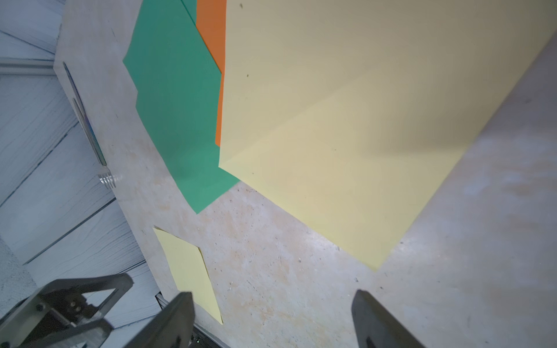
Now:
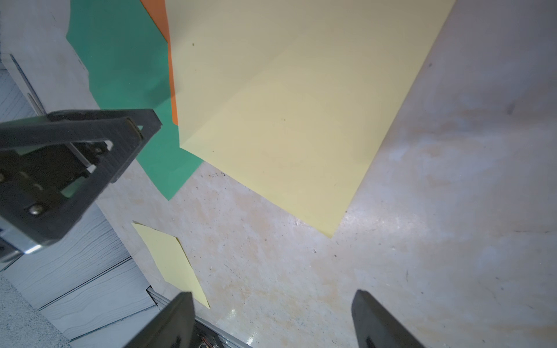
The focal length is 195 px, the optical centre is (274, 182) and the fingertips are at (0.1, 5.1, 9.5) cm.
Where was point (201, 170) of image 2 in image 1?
[238, 185]
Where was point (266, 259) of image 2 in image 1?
[297, 281]
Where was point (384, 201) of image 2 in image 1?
[450, 236]
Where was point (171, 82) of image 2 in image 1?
[221, 102]
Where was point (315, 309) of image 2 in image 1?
[347, 342]
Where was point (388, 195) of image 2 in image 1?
[456, 231]
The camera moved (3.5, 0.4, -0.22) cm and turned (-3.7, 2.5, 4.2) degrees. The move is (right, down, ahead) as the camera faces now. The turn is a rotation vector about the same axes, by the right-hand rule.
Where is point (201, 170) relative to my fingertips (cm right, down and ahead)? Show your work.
Match in image 1: (238, 185)
Lens distortion: small
With the camera's turn undone = (238, 185) rotated by (3.7, -2.5, -4.2) degrees = (229, 175)
Parallax in x = 229 - 201 = 28 px
Pixels from centre = 229 - 274 = -45 px
Depth = (focal length * move right - pixels from centre * move ahead) / parallax = (195 * 3.5 - (-45) * (-0.22)) / 28 = (682.5 - 9.9) / 28 = 672.6 / 28 = 24.0 cm
Right of the camera = (x - centre x) * depth / focal length = (201 - 274) * 24.0 / 195 = -9.0 cm
Down from the camera = (y - centre y) * depth / focal length = (170 - 182) * 24.0 / 195 = -1.5 cm
From the fingertips = (right, down, depth) - fingertips = (-9.0, -1.5, 24.0) - (0.1, 5.1, 9.5) = (-9.1, -6.6, 14.5) cm
Would closing now pinch that exact spot? no
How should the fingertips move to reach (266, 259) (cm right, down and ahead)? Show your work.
Match in image 1: (297, 281)
Lens distortion: small
With the camera's turn undone = (297, 281) rotated by (3.7, -2.5, -4.2) degrees = (294, 264)
Parallax in x = 294 - 266 = 28 px
Pixels from centre = 294 - 274 = 20 px
Depth = (focal length * move right - pixels from centre * move ahead) / parallax = (195 * 3.5 - 20 * (-0.22)) / 28 = (682.5 - (-4.4)) / 28 = 686.9 / 28 = 24.5 cm
Right of the camera: about -1.1 cm
Down from the camera: about 8.9 cm
From the fingertips = (right, down, depth) - fingertips = (-1.1, 8.9, 24.5) - (0.1, 5.1, 9.5) = (-1.2, 3.8, 15.0) cm
Would closing now pinch that exact spot? no
